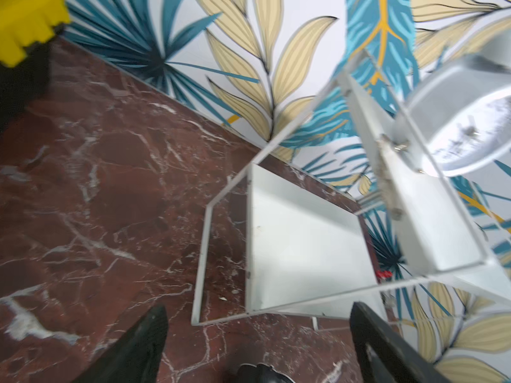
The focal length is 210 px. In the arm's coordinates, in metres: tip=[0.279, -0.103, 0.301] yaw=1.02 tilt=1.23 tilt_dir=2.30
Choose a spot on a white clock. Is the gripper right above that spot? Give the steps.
White clock: pixel (483, 100)
Spot straight below the gripper: (115, 349)
Offset right in the picture ≈ 0.101 m
Offset up in the picture ≈ 0.115 m
Picture right, in the arm's axes = (cos(yaw), sin(yaw)) = (cos(1.02), sin(1.02)) = (0.523, 0.852)
Picture up, in the arm's axes = (-sin(yaw), cos(yaw)) = (-0.852, 0.523)
Move = offset right × picture right + offset up × picture up = 0.101 × (0.523, 0.852) + 0.115 × (-0.852, 0.523) = (-0.045, 0.146) m
Target = tip + move = (0.279, -0.103) + (-0.045, 0.146) = (0.234, 0.043) m
Distance to move = √((-0.045)² + 0.146²) = 0.153 m
Lined up (within 0.02 m)? 0.153 ≥ 0.02, so no
